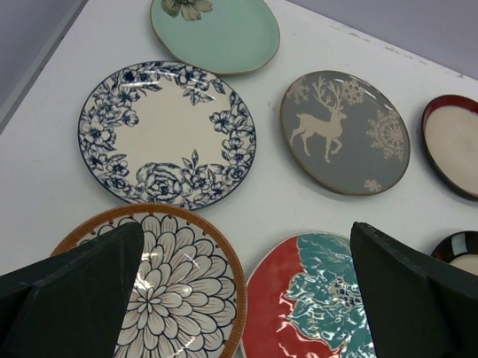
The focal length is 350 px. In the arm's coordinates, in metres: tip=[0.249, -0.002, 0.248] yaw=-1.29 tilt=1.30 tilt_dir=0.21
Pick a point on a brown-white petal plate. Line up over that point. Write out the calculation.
Brown-white petal plate: pixel (184, 317)
Spot straight below the gripper: (194, 295)
Gap right in the picture ≈ -0.008 m
Gap up in the picture ≈ -0.023 m
Picture right, in the arm's axes = (cos(yaw), sin(yaw)) = (cos(-1.29), sin(-1.29)) = (0.277, -0.961)
Picture up, in the arm's axes = (-sin(yaw), cos(yaw)) = (0.961, 0.277)
Move = gap right · picture right + gap up · picture up = -0.008 · (0.277, -0.961) + (-0.023) · (0.961, 0.277) = (-0.024, 0.001) m
Target = tip + move = (0.249, -0.002) + (-0.024, 0.001) = (0.225, -0.001) m
Distance to move = √((-0.024)² + 0.001²) = 0.024 m
Lined up to begin with (within 0.02 m)? 0.024 ≥ 0.02, so no
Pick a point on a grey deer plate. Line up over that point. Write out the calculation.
Grey deer plate: pixel (344, 133)
Spot straight below the gripper: (194, 295)
Gap right in the picture ≈ 0.211 m
Gap up in the picture ≈ 0.247 m
Picture right, in the arm's axes = (cos(yaw), sin(yaw)) = (cos(-1.29), sin(-1.29)) = (0.277, -0.961)
Picture up, in the arm's axes = (-sin(yaw), cos(yaw)) = (0.961, 0.277)
Move = gap right · picture right + gap up · picture up = 0.211 · (0.277, -0.961) + 0.247 · (0.961, 0.277) = (0.296, -0.134) m
Target = tip + move = (0.249, -0.002) + (0.296, -0.134) = (0.545, -0.136) m
Distance to move = √(0.296² + (-0.134)²) = 0.325 m
Lined up to begin with (within 0.02 m)? 0.325 ≥ 0.02, so no
